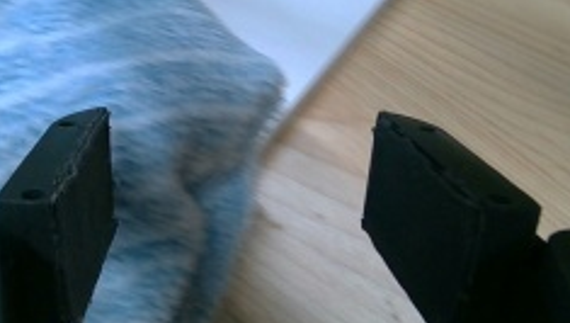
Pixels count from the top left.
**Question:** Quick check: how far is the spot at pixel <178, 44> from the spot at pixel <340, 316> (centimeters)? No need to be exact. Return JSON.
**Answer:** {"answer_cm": 9}

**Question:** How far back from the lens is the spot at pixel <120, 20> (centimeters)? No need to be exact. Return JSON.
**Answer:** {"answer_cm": 14}

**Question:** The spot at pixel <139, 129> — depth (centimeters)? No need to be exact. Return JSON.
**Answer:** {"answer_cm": 11}

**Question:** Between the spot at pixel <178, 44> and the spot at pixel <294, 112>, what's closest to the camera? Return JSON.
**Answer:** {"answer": "spot at pixel <178, 44>"}

